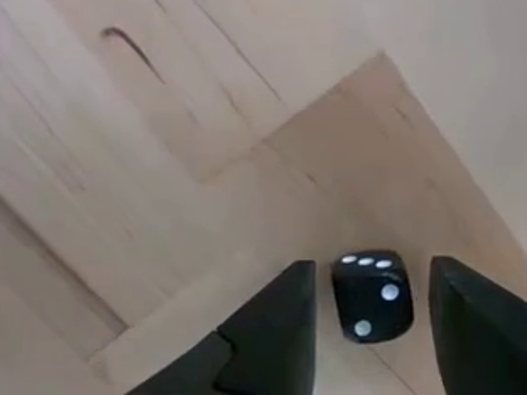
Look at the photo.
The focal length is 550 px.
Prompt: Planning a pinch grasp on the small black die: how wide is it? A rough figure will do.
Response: about 14 millimetres

